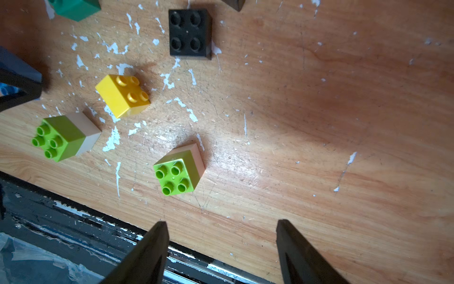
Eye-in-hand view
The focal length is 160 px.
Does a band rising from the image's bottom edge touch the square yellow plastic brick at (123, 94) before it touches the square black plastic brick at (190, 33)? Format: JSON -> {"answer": "yes"}
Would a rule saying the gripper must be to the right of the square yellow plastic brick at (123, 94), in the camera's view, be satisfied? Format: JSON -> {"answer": "yes"}
